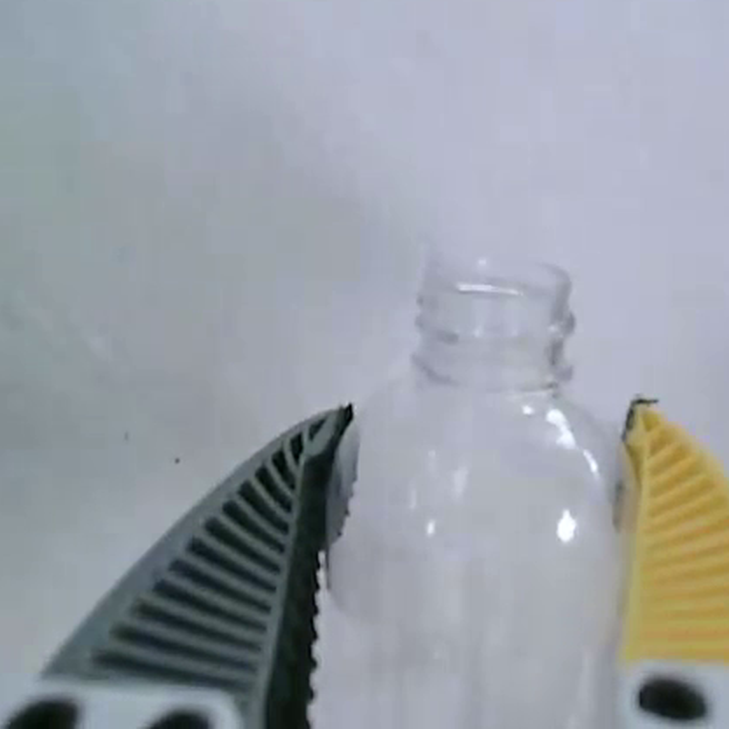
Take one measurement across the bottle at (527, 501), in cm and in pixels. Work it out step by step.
True size ≈ 3.7 cm
Edge pixels: (350, 490), (626, 508)
Size in the image = sqrt((626 - 350)^2 + (508 - 490)^2) = 277 px
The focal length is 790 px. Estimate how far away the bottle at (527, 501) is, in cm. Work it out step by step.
Depth = focal length * true size / size in the image = 790 * 3.7 / 277 = 10.6 cm
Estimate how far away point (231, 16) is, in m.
0.22
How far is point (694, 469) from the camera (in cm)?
11.2
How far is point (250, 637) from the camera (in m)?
0.08
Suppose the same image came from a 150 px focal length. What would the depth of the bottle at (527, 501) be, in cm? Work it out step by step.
Depth = focal length * true size / size in the image = 150 * 3.7 / 277 = 2.0 cm
